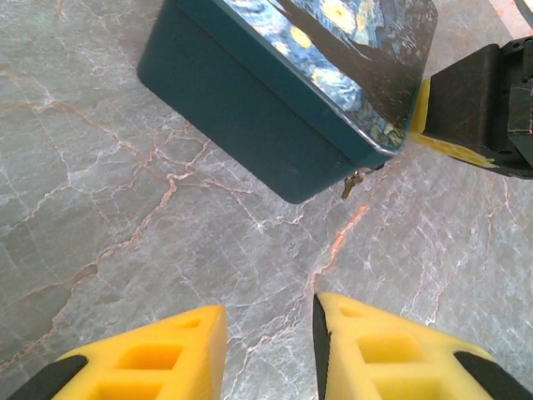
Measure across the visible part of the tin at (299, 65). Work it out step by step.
Physical size ≈ 13.2 cm
Endpoints: (154, 26), (415, 97)
Size in pixels = √((415 − 154)² + (97 − 26)²) = 270 px
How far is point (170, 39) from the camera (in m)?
0.166
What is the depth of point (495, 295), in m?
0.288
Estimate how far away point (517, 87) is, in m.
0.161
